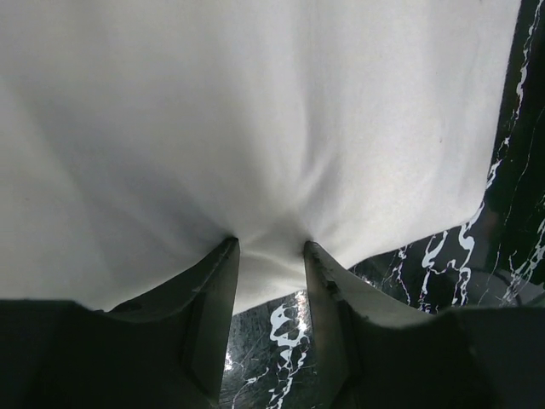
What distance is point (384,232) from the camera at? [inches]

6.8 inches

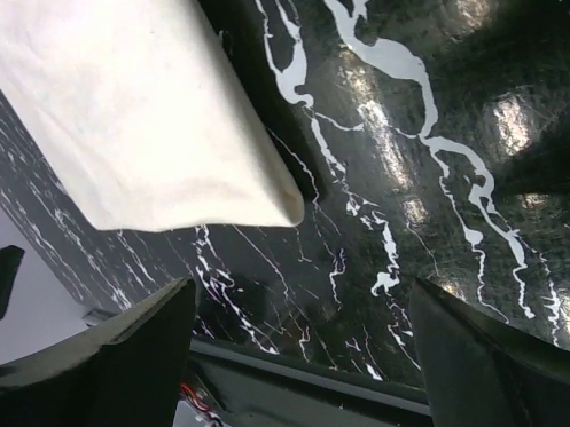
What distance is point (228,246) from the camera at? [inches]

11.6 inches

